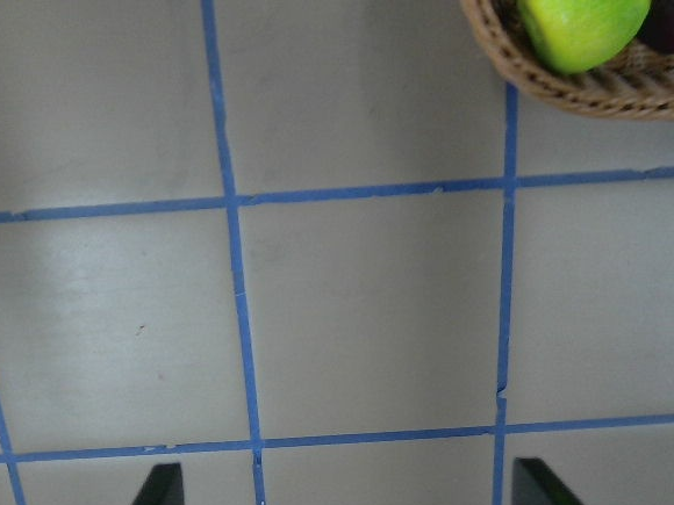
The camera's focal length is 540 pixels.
To line up with the basket @ (x=631, y=87), the gripper must shift right.
The approach-axis offset between the TCP and the basket @ (x=631, y=87) is 9.9 inches.
The TCP, moving up or down in the tool frame to center on the basket @ (x=631, y=87), needs to go 7.0 inches up.
